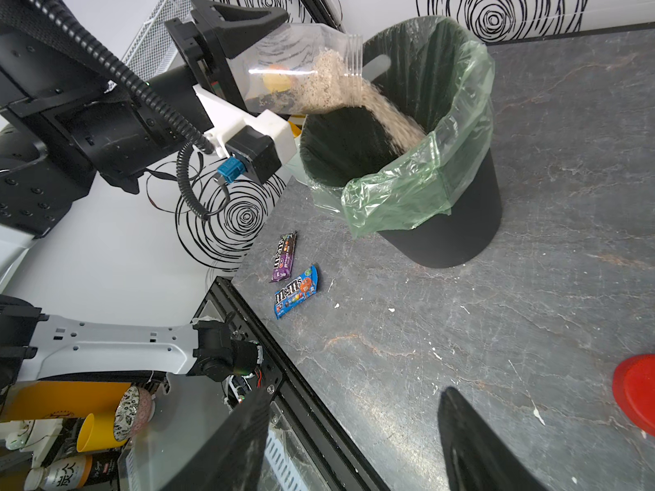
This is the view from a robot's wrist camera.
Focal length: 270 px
How long is the jar at (297, 74) from one end to the other (centimetres)?

roughly 12.1 cm

Need depth of the jar at (297, 74) from the camera. I need it in centimetres.

roughly 26.1 cm

